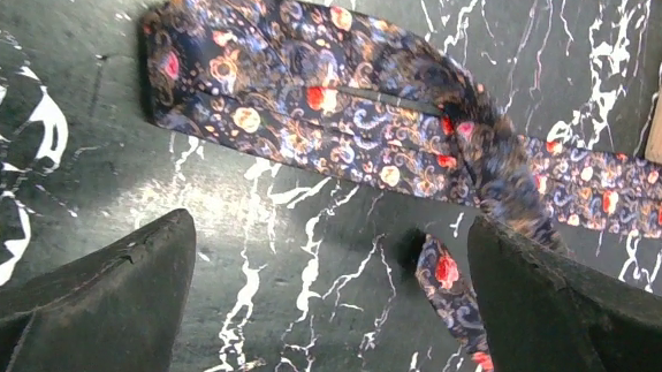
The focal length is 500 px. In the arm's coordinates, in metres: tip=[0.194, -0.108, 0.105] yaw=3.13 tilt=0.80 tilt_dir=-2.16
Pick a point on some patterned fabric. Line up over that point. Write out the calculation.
Patterned fabric: at (263, 61)
Where the gripper would land: (231, 161)
Error right in the picture ≈ 0.004 m
Error up in the picture ≈ 0.045 m
Picture right, in the arm's axes = (cos(yaw), sin(yaw)) = (cos(3.13), sin(3.13)) = (-1.000, 0.012)
Picture up, in the arm's axes = (-sin(yaw), cos(yaw)) = (-0.012, -1.000)
Move = error right × picture right + error up × picture up = 0.004 × (-1.000, 0.012) + 0.045 × (-0.012, -1.000) = (-0.005, -0.045) m
Goal = tip + move = (0.194, -0.108) + (-0.005, -0.045) = (0.189, -0.153) m
Distance to move = √((-0.005)² + (-0.045)²) = 0.045 m
Already lined up (within 0.02 m)? 0.045 ≥ 0.02, so no
